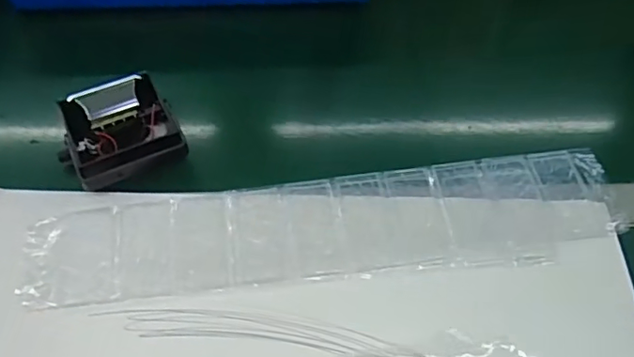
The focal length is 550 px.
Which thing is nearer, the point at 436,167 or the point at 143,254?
the point at 143,254

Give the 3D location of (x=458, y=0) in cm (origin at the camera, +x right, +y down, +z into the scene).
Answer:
(21.8, -27.4, 85.2)

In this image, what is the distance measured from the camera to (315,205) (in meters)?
0.471

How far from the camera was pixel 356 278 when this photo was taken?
1.444 ft

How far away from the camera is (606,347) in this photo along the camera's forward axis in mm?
417

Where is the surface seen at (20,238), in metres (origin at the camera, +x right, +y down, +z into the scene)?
(-0.237, 0.048, 0.440)

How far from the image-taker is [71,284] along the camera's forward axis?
425 millimetres

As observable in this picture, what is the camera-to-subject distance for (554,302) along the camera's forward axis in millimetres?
436

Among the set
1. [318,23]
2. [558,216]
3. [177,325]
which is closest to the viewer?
[177,325]

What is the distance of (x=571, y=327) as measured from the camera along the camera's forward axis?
16.75 inches

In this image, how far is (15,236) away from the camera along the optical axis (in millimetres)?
441

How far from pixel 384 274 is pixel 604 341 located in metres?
0.172

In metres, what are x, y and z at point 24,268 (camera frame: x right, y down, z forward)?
(-0.227, 0.070, 0.428)

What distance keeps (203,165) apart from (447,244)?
0.567 meters

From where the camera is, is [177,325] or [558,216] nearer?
[177,325]

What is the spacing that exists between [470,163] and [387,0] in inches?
17.91

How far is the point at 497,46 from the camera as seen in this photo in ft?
2.832

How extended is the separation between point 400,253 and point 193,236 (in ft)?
0.556

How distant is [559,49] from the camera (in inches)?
32.12

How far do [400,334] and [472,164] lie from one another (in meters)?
0.176

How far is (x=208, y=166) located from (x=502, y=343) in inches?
24.80

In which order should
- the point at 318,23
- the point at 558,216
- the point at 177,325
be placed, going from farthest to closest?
the point at 318,23
the point at 558,216
the point at 177,325

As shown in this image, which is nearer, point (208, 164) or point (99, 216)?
point (99, 216)
